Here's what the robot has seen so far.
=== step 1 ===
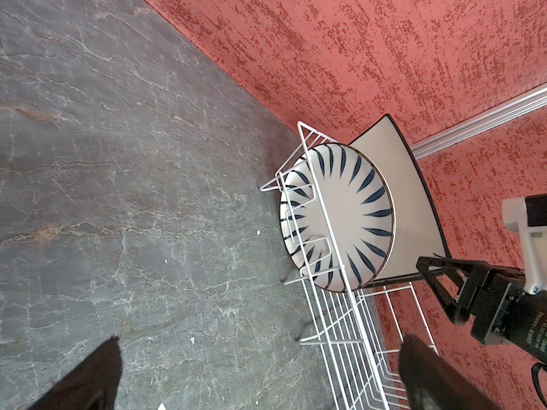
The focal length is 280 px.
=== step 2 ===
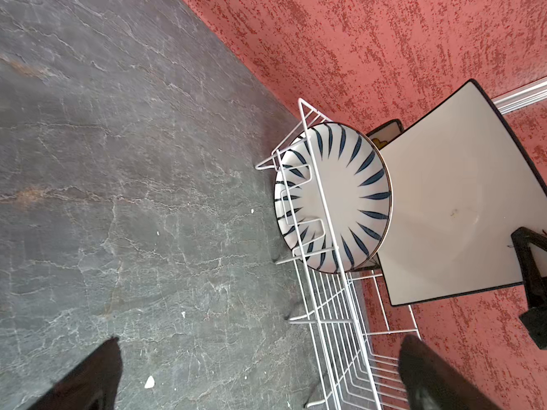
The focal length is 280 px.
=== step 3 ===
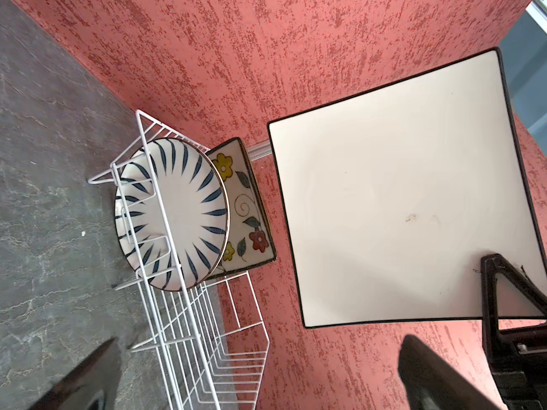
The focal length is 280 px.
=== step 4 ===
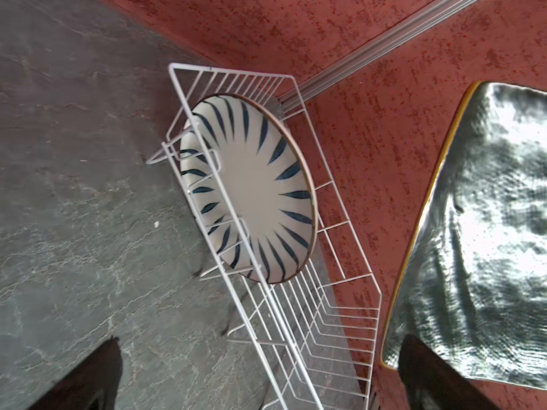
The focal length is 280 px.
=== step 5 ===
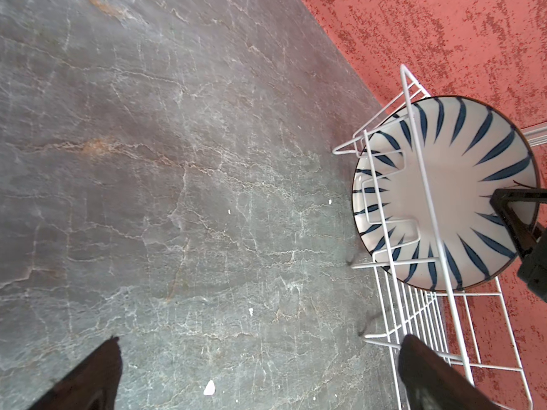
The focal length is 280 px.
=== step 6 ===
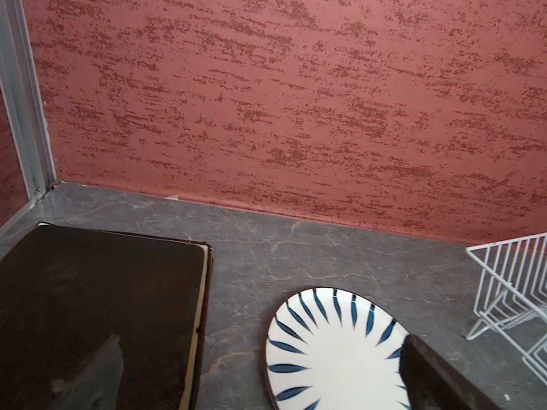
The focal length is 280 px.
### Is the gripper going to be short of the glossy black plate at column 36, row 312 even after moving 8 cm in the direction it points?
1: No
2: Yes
2

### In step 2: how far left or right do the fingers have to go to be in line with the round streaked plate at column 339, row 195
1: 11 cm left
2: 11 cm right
2

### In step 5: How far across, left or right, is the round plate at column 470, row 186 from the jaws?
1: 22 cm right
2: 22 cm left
1

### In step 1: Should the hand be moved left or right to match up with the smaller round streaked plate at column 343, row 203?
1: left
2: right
2

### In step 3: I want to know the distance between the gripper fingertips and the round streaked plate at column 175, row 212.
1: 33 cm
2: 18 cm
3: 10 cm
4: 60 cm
1

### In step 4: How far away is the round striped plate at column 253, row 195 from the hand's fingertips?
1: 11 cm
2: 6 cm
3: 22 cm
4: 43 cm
3

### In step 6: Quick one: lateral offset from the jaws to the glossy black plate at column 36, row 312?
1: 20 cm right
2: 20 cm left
2

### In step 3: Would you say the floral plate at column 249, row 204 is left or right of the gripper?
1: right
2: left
2

